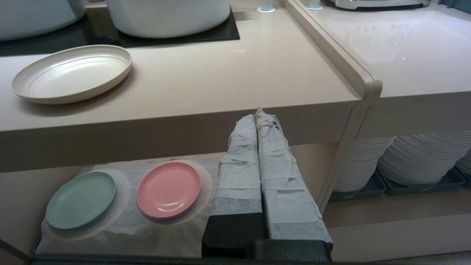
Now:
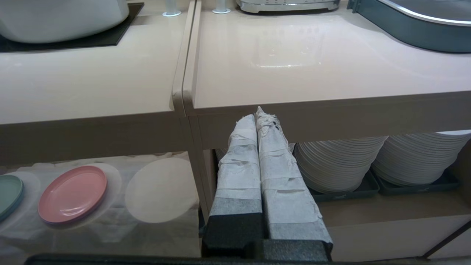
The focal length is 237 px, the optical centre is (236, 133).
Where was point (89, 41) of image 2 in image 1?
[207, 36]
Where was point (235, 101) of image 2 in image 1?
[409, 88]
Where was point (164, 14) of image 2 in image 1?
[259, 10]
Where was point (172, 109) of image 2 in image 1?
[356, 96]
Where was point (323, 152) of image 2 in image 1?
[417, 142]
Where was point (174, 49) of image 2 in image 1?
[302, 43]
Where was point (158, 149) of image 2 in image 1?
[319, 137]
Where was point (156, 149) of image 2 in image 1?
[318, 137]
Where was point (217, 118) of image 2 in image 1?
[391, 104]
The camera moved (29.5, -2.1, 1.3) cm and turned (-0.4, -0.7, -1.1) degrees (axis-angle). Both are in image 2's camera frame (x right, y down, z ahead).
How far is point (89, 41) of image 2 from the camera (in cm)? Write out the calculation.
Match in image 1: (207, 36)
Lens distortion: small
With the camera's turn undone = (207, 36) rotated by (0.4, 0.7, 1.1) degrees = (212, 34)
Shift in x = 212 - 89 = 123 px
Pixels from centre = 212 - 236 = -24 px
Depth = (focal length * move right - pixels from centre * move ahead) / shift = (237 * 29.5 - (-24) * 1.3) / 123 = (6991.5 - (-31.2)) / 123 = 7022.7 / 123 = 57.1 cm
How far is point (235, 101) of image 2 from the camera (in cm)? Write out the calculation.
Match in image 1: (409, 88)
Lens distortion: small
With the camera's turn undone = (409, 88) rotated by (0.4, 0.7, 1.1) degrees = (415, 89)
Shift in x = 415 - 235 = 180 px
Pixels from centre = 415 - 236 = 179 px
Depth = (focal length * move right - pixels from centre * move ahead) / shift = (237 * 29.5 - 179 * 1.3) / 180 = (6991.5 - 232.7) / 180 = 6758.8 / 180 = 37.5 cm
